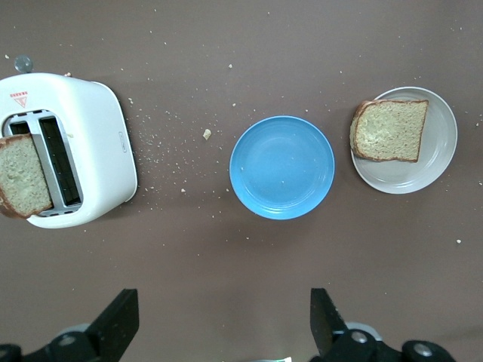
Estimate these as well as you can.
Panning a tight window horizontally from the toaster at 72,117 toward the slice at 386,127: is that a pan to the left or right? right
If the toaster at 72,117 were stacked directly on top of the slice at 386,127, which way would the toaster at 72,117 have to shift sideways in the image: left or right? right
